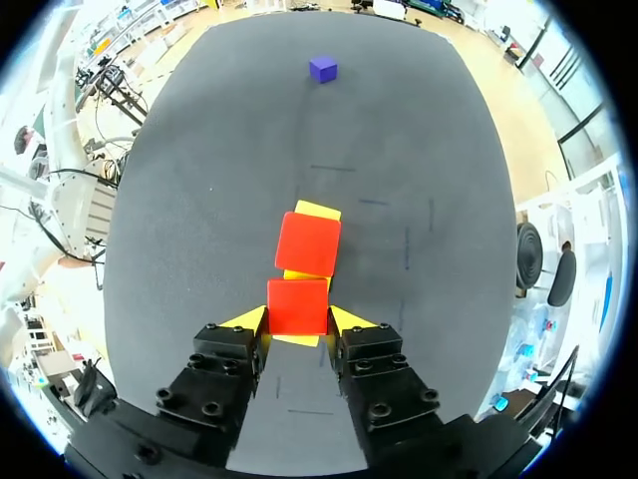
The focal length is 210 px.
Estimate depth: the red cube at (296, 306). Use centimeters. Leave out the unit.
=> 9.9
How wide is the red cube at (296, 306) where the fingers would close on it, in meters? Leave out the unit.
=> 0.030
